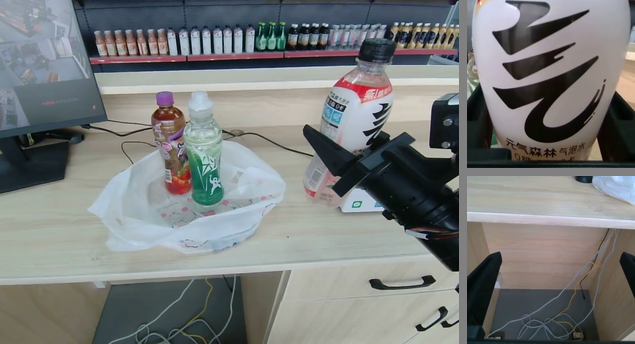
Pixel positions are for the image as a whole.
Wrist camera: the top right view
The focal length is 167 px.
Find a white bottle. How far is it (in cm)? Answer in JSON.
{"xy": [551, 73], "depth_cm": 5.8}
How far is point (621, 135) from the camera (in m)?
0.071
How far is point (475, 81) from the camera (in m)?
0.252
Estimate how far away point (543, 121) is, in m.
0.068
